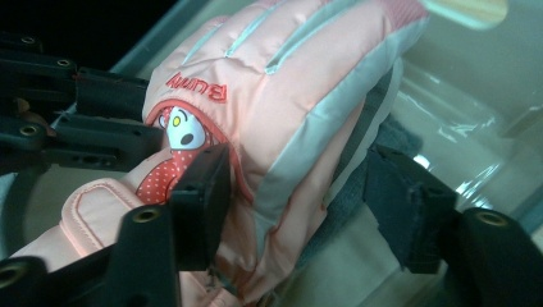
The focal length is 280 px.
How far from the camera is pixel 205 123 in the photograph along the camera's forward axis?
0.097m

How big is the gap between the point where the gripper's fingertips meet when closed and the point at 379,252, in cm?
9.0

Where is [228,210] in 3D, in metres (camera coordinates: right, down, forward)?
(-0.014, 0.019, 0.094)

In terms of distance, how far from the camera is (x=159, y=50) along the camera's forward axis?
177mm

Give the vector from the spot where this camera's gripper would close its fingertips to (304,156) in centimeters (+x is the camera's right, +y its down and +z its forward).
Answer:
(0.2, -0.5, -2.1)

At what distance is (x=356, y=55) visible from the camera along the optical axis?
0.089 m

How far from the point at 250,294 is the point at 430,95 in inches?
6.39

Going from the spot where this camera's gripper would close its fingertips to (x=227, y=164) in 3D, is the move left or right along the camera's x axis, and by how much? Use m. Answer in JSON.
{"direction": "left", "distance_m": 0.023}

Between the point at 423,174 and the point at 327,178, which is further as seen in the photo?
the point at 327,178

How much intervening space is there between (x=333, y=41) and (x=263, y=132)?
0.038m

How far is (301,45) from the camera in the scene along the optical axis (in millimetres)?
94

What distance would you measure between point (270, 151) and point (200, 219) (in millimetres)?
32

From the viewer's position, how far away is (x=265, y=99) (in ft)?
0.302

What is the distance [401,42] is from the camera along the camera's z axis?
9.5 cm

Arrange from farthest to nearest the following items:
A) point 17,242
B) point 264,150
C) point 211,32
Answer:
point 17,242
point 211,32
point 264,150

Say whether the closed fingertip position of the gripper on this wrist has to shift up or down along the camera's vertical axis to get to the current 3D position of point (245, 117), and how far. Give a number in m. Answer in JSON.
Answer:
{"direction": "up", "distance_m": 0.019}

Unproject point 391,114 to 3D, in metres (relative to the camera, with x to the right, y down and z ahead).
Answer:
(0.080, -0.026, 0.186)

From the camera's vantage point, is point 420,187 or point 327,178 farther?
point 327,178

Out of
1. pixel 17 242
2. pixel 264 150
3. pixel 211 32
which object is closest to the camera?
pixel 264 150

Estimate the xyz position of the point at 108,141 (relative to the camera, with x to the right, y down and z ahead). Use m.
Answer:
(-0.059, -0.004, 0.100)

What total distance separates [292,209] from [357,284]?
93mm

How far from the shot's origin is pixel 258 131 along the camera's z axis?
91 millimetres

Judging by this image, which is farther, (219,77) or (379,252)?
(379,252)

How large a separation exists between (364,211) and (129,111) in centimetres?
14.5

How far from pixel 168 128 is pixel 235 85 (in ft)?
0.094

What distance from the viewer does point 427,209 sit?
2.64 inches

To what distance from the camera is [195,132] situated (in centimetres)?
9.6
